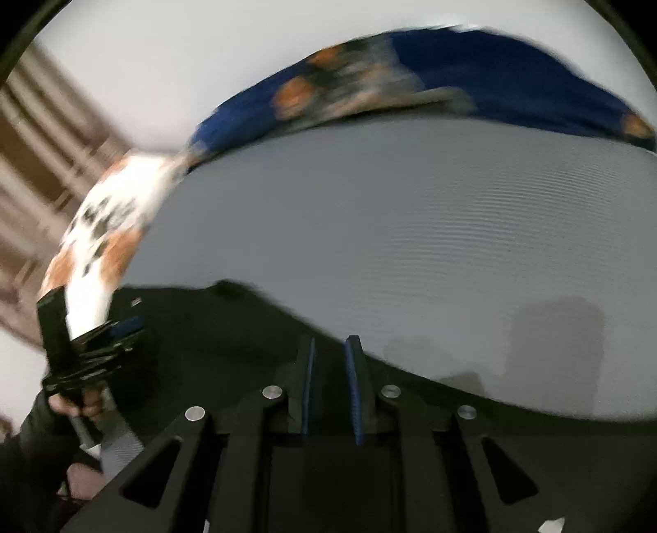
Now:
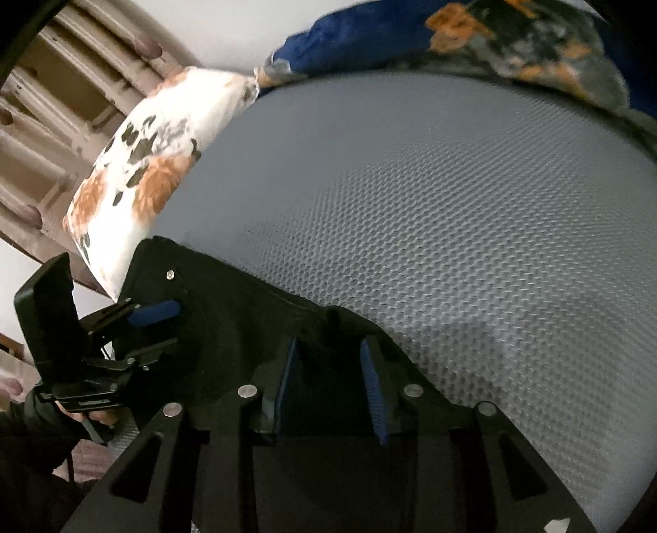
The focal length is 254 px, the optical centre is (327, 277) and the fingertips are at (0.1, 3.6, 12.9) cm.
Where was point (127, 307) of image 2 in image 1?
[108, 325]
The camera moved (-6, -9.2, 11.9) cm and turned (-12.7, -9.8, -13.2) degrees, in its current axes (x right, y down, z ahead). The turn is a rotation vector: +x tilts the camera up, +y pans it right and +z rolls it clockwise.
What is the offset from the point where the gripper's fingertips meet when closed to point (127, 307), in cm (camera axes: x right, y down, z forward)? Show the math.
Same point in image 1: (108, 325)
Lens distortion: too large to triangulate
Depth by eye ~ 19.7 cm
Right of the camera ~ -20.3 cm
Down from the camera ~ 3.0 cm
Offset = (right, down, depth) - fingertips = (-20.3, 3.0, 19.7) - (0.1, 3.6, 12.9) = (-20.4, -0.6, 6.8) cm
Is that point where the fingertips would close? no
